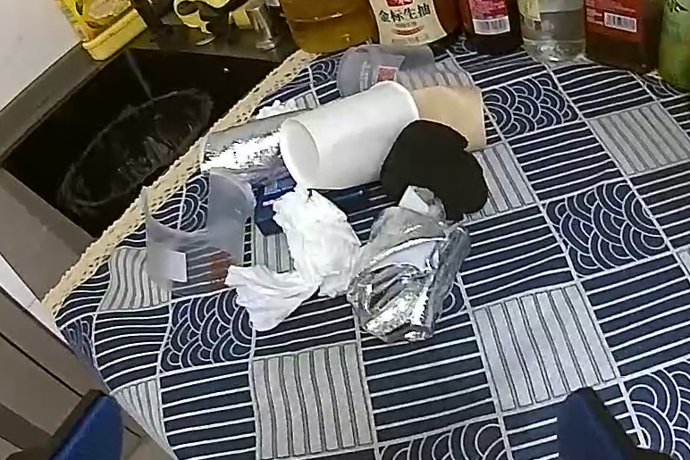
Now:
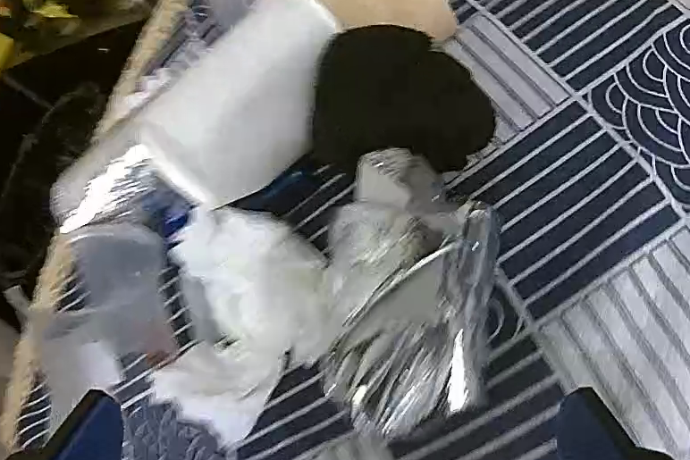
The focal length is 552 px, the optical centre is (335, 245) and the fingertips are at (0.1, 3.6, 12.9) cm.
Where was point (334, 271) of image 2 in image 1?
[370, 242]
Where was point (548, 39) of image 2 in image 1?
[536, 168]
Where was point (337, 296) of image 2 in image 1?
[367, 253]
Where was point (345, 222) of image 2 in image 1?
[387, 215]
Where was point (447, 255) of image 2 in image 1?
[439, 242]
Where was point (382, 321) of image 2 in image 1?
[393, 261]
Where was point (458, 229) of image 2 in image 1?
[448, 233]
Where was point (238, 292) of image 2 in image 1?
[307, 239]
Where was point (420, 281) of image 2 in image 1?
[421, 249]
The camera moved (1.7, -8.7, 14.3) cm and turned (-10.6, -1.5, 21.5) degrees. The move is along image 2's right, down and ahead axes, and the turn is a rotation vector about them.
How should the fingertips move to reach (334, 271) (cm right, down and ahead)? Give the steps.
In image 1: (370, 242)
Lens distortion: small
Corrected for the turn = (370, 242) rotated by (10.6, 1.5, -21.5) degrees = (362, 125)
Parallax in y = 125 − 271 = -146 px
Pixels from centre = 125 − 245 = -120 px
Depth = (focal length × move down − pixels from centre × move ahead) ÷ parallax = (552 × (-8.7) − (-120) × 14.3) ÷ (-146) = (-4802.4 − (-1716)) ÷ (-146) = -3086.4 ÷ (-146) = 21.1 cm
Right of the camera = (x − centre x) × depth ÷ focal length = (334 − 335) × 21.1 ÷ 552 = 0.0 cm
Down from the camera = (y − centre y) × depth ÷ focal length = (271 − 245) × 21.1 ÷ 552 = 1.0 cm
From the fingertips = (right, down, depth) − fingertips = (0.0, 1.0, 21.1) − (0.1, 3.6, 12.9) = (-0.1, -2.6, 8.2) cm
Between the fingers? no
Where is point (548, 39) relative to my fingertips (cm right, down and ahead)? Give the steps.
In image 1: (536, 168)
Lens distortion: too large to triangulate
Estimated depth ≈ 23.5 cm
Right of the camera ≈ 10.1 cm
Down from the camera ≈ -9.8 cm
From the fingertips = (right, down, depth) − fingertips = (10.1, -9.8, 23.5) − (0.1, 3.6, 12.9) = (10.0, -13.4, 10.6) cm
Between the fingers? no
